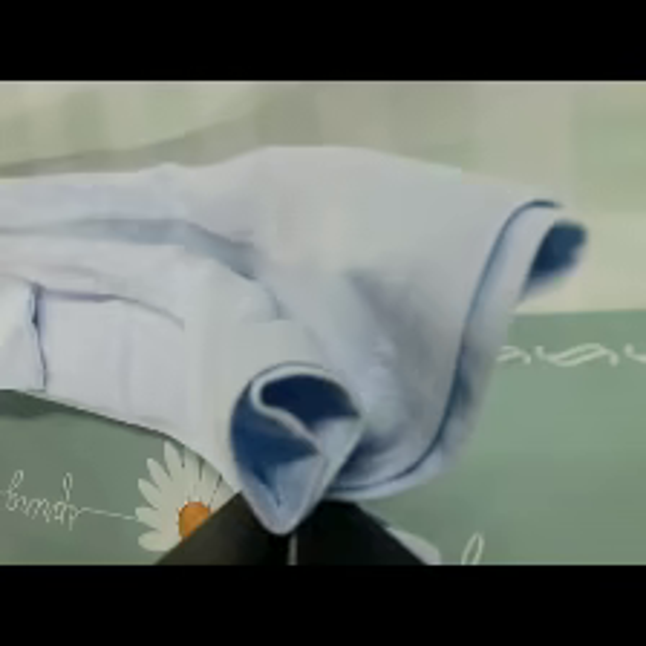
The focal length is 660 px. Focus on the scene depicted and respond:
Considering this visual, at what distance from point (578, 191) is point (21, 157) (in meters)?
0.370

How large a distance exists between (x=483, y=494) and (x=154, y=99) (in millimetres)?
287

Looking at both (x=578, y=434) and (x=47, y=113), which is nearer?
(x=578, y=434)

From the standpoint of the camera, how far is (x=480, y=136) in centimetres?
28.9

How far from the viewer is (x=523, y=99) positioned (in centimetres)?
27.6

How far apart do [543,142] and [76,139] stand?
0.295 meters

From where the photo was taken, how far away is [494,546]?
316mm

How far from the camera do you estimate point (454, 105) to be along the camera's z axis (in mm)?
292

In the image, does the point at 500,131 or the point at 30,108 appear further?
the point at 30,108

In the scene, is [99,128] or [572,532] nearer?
[572,532]

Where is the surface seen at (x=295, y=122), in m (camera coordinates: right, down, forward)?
(0.008, -0.122, 0.340)

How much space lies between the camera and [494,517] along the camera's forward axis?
0.315 m

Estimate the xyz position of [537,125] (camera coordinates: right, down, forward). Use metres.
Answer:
(0.107, -0.097, 0.275)

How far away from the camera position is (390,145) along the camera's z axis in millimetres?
316

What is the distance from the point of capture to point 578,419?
0.945 feet

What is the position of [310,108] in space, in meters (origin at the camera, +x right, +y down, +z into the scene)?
(0.015, -0.127, 0.334)

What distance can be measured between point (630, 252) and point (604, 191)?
0.027 metres

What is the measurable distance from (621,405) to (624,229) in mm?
72

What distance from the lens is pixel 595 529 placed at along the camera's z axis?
0.947 ft

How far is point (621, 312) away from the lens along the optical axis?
0.894 feet

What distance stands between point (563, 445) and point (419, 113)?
16.3 cm
